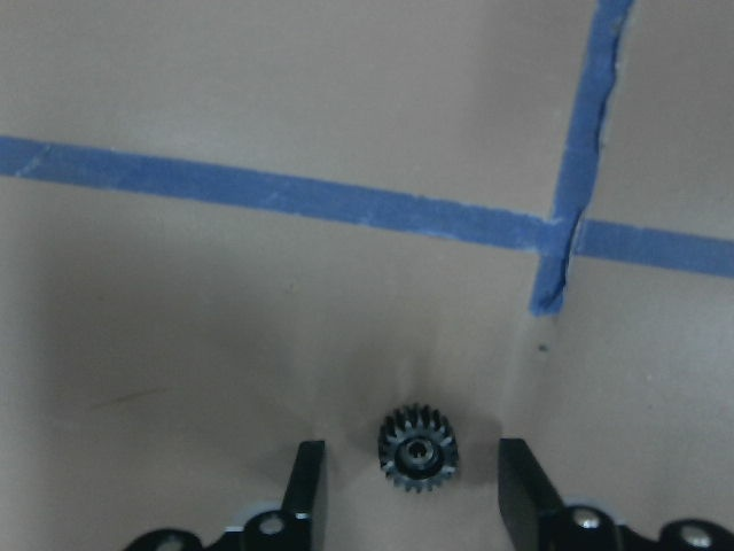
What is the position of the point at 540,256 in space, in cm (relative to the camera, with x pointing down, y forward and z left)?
(-0.5, 14.3, -4.6)

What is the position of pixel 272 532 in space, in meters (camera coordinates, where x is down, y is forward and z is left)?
(0.052, 0.108, 0.020)

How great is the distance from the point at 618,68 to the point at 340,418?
11.9 cm

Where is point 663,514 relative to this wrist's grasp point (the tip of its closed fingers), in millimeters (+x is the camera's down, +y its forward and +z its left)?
(15, 0, -77)

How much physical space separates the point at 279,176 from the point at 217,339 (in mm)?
48

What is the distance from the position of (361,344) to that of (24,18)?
0.118 meters

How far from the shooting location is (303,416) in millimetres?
152

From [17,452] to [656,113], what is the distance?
0.200 meters

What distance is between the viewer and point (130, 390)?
0.150 m

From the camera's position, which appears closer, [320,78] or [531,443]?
[320,78]

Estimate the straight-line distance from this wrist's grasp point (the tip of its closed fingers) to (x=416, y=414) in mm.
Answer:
22

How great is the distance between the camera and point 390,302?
0.146 metres

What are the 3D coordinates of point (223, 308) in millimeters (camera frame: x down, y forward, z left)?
(9, 146, 41)

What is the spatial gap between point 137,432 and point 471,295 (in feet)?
0.339

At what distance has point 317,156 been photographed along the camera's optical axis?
137 millimetres

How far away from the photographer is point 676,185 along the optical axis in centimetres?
14.0

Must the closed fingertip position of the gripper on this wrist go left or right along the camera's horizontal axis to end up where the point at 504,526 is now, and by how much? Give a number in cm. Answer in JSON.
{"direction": "right", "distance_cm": 2.8}

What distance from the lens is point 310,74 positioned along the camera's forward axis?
13.3cm

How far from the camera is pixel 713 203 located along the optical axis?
0.141m

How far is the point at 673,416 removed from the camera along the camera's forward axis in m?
0.154

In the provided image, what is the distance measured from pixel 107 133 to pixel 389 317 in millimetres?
88

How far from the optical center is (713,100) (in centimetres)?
13.6

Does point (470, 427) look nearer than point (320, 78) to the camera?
No
